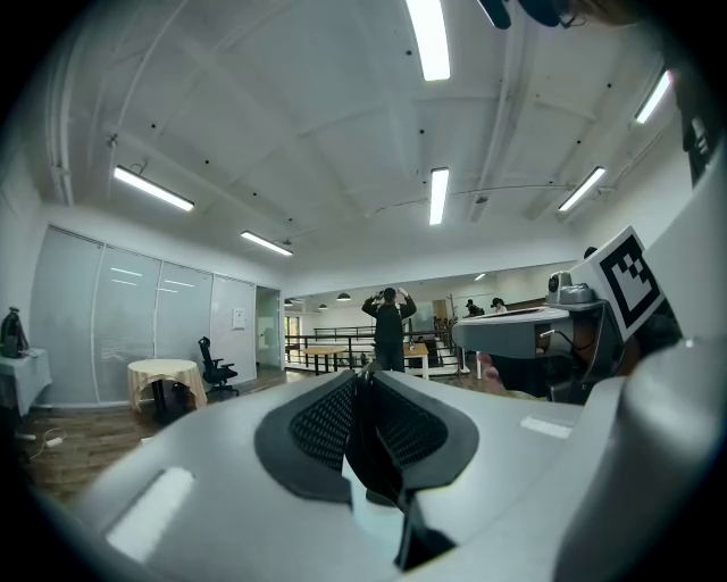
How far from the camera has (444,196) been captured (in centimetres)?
190.1

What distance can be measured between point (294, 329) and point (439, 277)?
16.642 ft

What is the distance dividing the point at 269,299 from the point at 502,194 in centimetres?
638.0

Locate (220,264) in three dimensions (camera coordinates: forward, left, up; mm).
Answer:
(3008, 3023, 517)

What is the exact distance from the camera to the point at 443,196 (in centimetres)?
189.9

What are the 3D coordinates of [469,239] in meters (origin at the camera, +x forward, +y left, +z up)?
(3.523, -2.473, 1.147)

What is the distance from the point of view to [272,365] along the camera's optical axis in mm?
4394

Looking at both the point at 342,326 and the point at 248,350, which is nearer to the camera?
the point at 248,350

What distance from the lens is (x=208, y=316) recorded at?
2.65 meters

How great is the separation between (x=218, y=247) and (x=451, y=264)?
512.0cm

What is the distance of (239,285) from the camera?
342.6 centimetres

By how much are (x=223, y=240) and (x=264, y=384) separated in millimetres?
3257

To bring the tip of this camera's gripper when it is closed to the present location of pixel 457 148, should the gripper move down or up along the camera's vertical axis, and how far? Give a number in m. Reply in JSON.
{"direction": "up", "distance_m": 2.143}

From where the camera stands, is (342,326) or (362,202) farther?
(342,326)

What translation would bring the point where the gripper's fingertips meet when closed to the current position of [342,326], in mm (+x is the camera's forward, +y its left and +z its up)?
(5472, 697, -1221)

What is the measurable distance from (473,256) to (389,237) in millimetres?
2040

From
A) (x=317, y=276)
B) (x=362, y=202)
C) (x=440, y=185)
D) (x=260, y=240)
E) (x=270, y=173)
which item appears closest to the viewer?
(x=440, y=185)

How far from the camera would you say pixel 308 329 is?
6083mm

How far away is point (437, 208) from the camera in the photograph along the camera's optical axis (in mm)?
2167

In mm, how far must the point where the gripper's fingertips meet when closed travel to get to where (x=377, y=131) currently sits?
2761

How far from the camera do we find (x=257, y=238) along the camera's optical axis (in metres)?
2.69

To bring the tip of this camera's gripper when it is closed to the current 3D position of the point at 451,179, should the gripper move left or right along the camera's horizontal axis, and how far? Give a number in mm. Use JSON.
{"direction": "right", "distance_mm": 1571}

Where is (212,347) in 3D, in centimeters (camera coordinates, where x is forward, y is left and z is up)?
(263.4, 295.7, -115.8)

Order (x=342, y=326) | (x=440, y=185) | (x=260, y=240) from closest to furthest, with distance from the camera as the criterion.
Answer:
1. (x=440, y=185)
2. (x=260, y=240)
3. (x=342, y=326)

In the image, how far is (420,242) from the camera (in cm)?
386.7

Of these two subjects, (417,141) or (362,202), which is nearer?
(417,141)

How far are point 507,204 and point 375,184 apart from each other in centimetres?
298.2
